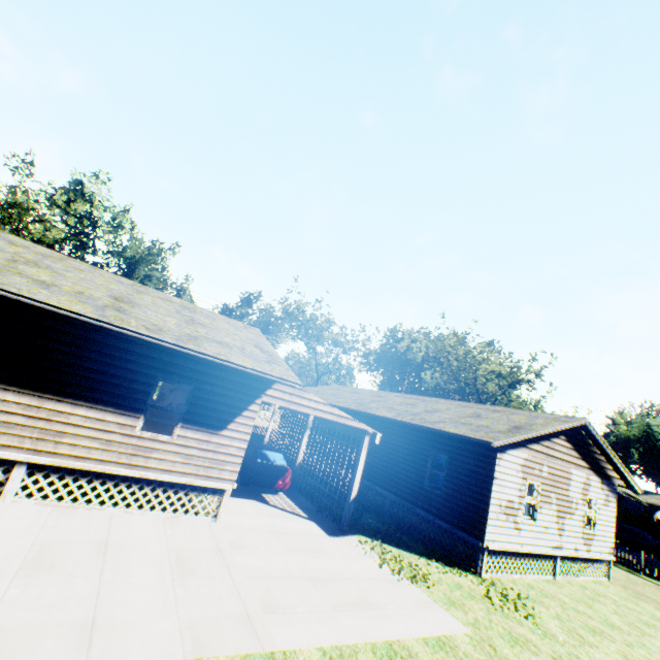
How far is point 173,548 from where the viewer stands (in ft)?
25.1

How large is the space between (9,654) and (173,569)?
9.69 ft

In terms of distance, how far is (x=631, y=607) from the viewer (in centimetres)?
1276

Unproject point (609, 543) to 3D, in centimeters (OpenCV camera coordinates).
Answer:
(1365, 1044, 1609)

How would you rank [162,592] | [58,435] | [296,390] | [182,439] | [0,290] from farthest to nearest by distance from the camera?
[296,390]
[182,439]
[58,435]
[0,290]
[162,592]

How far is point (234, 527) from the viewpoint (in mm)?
9719

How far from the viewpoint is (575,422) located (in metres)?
14.1

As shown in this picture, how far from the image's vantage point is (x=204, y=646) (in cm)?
512

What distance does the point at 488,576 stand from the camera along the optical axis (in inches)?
459

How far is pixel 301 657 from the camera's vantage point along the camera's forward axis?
546 cm

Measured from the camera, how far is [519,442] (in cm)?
1302

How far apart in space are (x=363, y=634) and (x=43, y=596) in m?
5.62

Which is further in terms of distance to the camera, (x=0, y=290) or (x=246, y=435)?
(x=246, y=435)

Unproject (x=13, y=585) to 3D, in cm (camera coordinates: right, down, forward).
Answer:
(-502, 405, 524)

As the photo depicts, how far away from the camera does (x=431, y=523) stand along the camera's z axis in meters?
13.6

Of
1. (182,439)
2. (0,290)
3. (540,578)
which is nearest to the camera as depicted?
(0,290)

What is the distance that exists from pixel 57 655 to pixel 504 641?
8.92 meters

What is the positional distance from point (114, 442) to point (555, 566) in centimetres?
1722

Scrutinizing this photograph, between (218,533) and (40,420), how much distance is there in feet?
17.3

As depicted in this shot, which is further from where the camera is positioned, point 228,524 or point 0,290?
point 228,524

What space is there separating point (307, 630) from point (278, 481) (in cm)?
811

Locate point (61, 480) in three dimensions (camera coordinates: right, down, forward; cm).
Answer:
(-780, 436, 958)

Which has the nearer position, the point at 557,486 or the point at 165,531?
the point at 165,531
